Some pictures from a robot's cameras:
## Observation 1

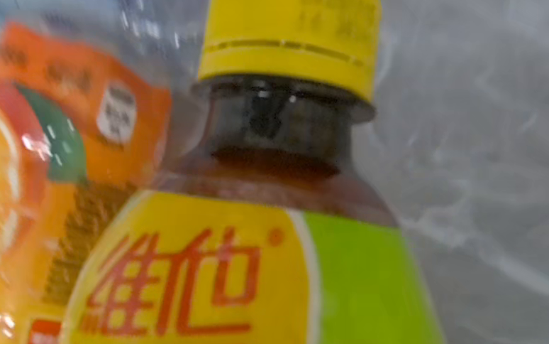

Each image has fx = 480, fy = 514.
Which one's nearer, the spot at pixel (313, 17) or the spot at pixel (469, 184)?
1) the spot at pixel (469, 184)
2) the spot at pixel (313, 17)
2) the spot at pixel (313, 17)
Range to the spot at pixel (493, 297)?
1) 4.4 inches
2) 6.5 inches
2) 6.5 inches
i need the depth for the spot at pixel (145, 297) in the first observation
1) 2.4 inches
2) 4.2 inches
1) 2.4 inches
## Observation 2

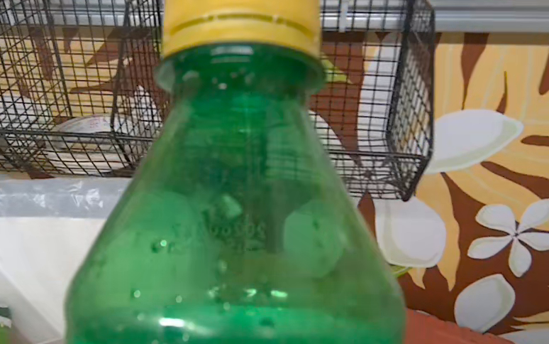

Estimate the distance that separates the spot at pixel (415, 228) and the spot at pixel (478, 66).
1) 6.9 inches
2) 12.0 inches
1) 6.9 inches
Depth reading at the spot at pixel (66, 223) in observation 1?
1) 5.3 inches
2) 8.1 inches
1) 5.3 inches
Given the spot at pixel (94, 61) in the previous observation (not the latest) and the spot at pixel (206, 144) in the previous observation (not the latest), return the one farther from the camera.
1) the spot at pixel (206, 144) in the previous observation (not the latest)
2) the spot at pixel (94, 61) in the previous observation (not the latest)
2) the spot at pixel (94, 61) in the previous observation (not the latest)
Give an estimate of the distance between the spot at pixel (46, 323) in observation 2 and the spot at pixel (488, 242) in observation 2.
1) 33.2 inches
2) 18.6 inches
2) 18.6 inches
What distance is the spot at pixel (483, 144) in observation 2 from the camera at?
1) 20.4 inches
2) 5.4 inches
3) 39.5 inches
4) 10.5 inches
1) 20.4 inches
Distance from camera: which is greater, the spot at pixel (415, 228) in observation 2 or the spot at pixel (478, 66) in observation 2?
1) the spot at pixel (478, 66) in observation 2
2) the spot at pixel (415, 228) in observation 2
2) the spot at pixel (415, 228) in observation 2
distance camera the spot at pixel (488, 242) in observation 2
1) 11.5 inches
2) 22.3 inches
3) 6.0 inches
2) 22.3 inches
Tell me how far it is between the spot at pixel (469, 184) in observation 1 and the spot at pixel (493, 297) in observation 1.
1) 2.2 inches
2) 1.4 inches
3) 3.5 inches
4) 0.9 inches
2) 1.4 inches
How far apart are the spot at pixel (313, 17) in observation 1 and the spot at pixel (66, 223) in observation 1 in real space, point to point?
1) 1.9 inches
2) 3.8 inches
2) 3.8 inches
